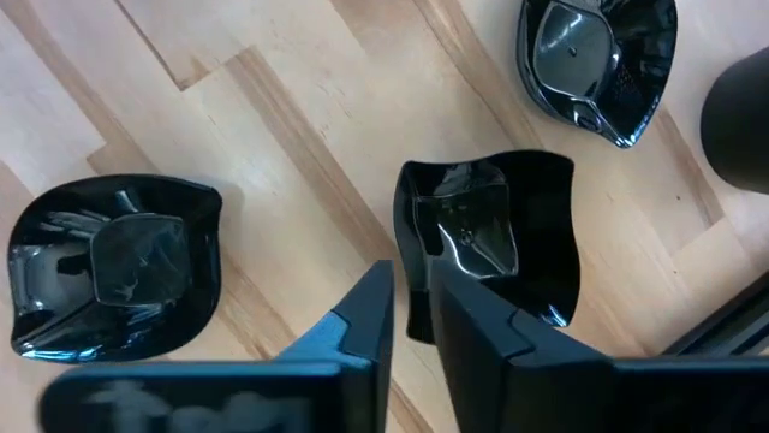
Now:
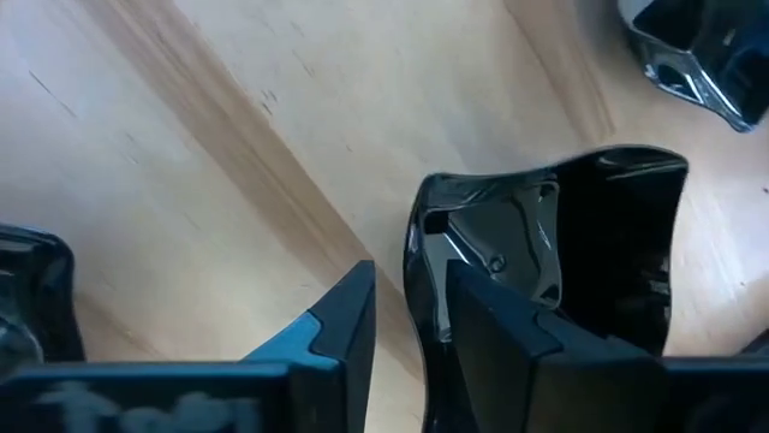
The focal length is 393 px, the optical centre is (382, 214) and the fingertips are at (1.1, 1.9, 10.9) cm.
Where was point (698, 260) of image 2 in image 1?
[631, 251]
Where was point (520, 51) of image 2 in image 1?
[474, 100]
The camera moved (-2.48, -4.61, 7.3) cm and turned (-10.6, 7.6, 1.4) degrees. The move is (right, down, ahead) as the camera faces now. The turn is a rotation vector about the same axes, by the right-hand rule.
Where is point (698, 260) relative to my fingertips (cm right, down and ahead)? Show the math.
Match in image 1: (631, 251)
Lens distortion: small
Corrected for the turn = (631, 251) rotated by (10.6, -7.6, -1.4) degrees = (563, 173)
Disparity in x = 563 - 698 = -135 px
Pixels from centre = 563 - 382 = 181 px
Depth = (focal length * move right - pixels from centre * move ahead) / disparity = (393 * (-2.48) - 181 * 7.3) / (-135) = (-974.64 - 1321.3) / (-135) = -2295.94 / (-135) = 17.0 cm
Right of the camera ~ 13.9 cm
Down from the camera ~ 2.0 cm
Offset = (right, down, depth) - fingertips = (13.9, 2.0, 17.0) - (1.1, 1.9, 10.9) = (12.8, 0.1, 6.1) cm
Is that point where the fingertips would close? no
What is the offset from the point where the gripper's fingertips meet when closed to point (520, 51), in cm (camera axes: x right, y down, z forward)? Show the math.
Match in image 1: (474, 100)
Lens distortion: small
Corrected for the turn = (474, 100) rotated by (10.6, -7.6, -1.4) degrees = (421, 18)
Disparity in x = 421 - 520 = -99 px
Pixels from centre = 421 - 382 = 39 px
Depth = (focal length * move right - pixels from centre * move ahead) / disparity = (393 * (-2.48) - 39 * 7.3) / (-99) = (-974.64 - 284.7) / (-99) = -1259.34 / (-99) = 12.7 cm
Right of the camera = (x - centre x) * depth / focal length = (520 - 382) * 12.7 / 393 = 4.5 cm
Down from the camera = (y - centre y) * depth / focal length = (51 - 214) * 12.7 / 393 = -5.3 cm
Offset = (right, down, depth) - fingertips = (4.5, -5.3, 12.7) - (1.1, 1.9, 10.9) = (3.4, -7.2, 1.8) cm
Is that point where the fingertips would close? no
